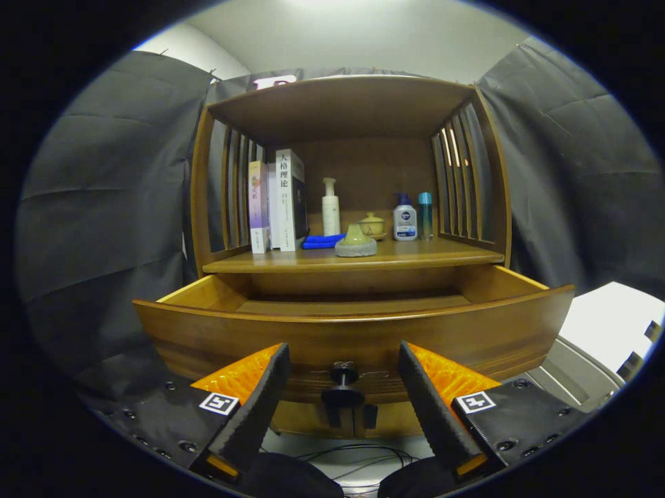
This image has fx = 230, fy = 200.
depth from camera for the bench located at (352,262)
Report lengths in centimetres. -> I'd estimate 34 centimetres.
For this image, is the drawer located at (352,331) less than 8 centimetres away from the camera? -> no
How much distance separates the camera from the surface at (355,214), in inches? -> 27 inches from the camera.
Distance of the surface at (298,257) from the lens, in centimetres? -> I'd say 41 centimetres.
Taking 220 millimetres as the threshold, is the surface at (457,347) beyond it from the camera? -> no
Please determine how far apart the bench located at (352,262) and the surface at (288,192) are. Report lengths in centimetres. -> 26 centimetres
